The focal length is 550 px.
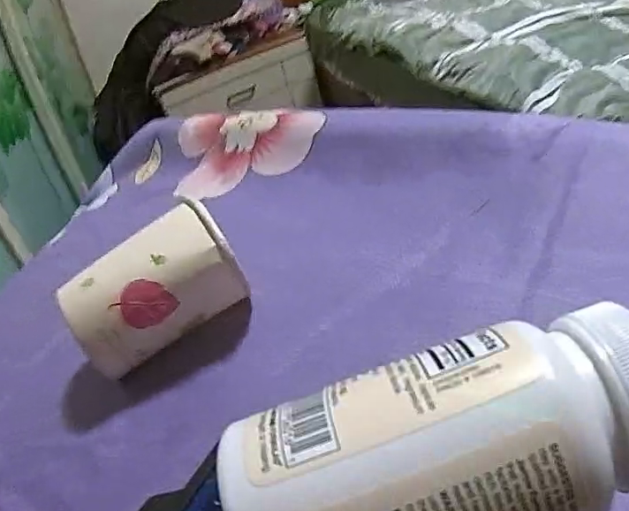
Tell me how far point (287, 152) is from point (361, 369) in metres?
0.211

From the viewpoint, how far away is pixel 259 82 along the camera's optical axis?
6.316 ft

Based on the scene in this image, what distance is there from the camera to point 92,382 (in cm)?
27.0

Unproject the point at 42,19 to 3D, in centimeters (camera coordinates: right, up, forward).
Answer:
(-104.3, 84.8, 167.5)

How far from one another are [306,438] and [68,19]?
2.381 metres

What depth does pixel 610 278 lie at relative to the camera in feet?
0.670

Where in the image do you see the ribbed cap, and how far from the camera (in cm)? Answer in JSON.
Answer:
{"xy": [628, 396], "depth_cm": 7.7}

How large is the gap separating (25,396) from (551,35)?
106.3 cm

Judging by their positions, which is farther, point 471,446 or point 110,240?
point 110,240

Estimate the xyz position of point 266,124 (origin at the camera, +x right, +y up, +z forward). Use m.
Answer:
(-0.040, 0.101, 0.415)

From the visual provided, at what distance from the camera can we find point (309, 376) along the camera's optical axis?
22.4 centimetres

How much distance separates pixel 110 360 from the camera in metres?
0.236

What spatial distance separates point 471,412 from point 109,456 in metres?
0.198

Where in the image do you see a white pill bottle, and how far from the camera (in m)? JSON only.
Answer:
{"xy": [451, 468], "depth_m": 0.078}

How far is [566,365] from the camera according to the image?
0.083 meters

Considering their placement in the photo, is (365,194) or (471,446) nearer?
(471,446)

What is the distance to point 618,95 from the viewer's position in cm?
66.7

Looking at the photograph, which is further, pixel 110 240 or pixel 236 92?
pixel 236 92

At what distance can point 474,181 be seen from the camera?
28.5cm

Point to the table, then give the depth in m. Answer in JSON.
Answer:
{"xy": [549, 264], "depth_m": 0.223}
